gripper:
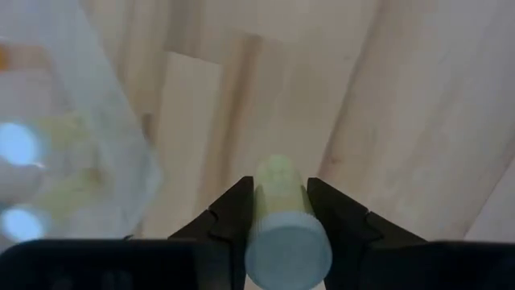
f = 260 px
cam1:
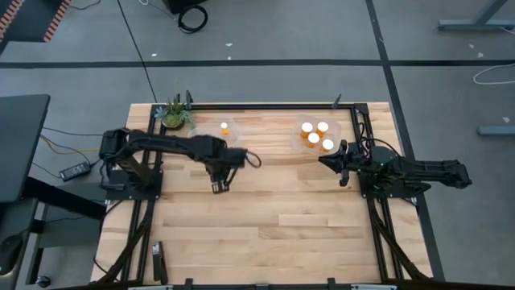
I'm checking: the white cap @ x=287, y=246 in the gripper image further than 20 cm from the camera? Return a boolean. false
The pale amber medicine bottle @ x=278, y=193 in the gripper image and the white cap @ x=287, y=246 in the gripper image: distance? About 1.9 cm apart.
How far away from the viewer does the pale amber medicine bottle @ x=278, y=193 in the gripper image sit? It's about 9.2 cm away.
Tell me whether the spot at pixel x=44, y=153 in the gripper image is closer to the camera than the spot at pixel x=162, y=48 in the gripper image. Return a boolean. true
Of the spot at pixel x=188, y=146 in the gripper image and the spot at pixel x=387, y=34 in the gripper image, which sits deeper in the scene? It's the spot at pixel x=188, y=146 in the gripper image.
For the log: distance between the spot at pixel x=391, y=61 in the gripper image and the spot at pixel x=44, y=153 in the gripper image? Looks like 23.6 cm.
